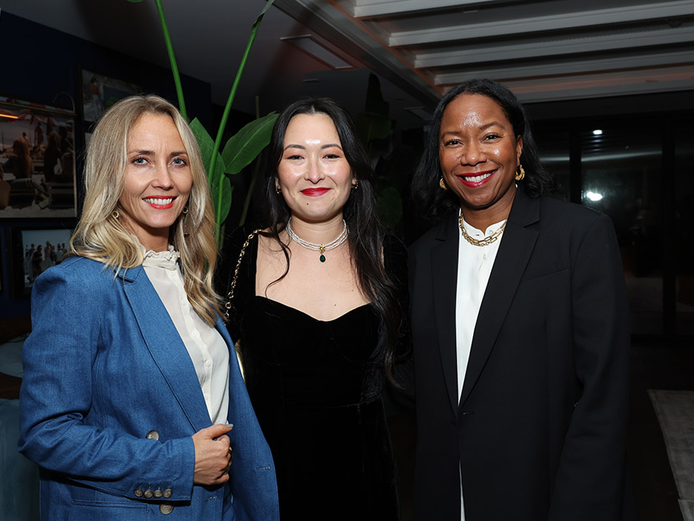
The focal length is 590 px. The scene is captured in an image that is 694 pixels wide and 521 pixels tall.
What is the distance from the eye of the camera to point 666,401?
17.0 ft

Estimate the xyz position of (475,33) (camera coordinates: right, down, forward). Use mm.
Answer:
(934, -1651, 4318)

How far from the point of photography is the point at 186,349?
1308mm

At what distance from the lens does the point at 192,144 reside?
4.70 feet

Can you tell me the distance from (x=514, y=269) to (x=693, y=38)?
3993 millimetres

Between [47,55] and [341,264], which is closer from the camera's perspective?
[341,264]

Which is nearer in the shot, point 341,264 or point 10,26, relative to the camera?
point 341,264

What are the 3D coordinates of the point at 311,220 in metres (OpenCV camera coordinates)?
(-0.11, -0.12, 1.84)

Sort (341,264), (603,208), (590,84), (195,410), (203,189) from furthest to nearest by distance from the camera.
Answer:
(603,208) → (590,84) → (341,264) → (203,189) → (195,410)

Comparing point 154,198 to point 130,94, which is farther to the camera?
point 130,94

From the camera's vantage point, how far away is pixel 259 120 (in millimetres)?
2469

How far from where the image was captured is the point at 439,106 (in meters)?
1.76

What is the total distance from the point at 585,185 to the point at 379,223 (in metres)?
6.85

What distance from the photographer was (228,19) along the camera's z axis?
154 inches

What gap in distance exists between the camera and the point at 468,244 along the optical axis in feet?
5.78

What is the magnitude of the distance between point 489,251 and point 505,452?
21.7 inches

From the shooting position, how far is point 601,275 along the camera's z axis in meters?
1.48

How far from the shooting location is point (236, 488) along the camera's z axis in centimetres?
151

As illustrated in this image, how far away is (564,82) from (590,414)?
551 cm

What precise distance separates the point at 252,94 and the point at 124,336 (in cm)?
537

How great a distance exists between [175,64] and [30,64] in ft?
6.66

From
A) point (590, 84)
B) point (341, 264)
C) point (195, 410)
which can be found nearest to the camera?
point (195, 410)

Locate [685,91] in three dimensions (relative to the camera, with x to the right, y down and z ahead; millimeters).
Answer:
(3588, -1790, 6251)
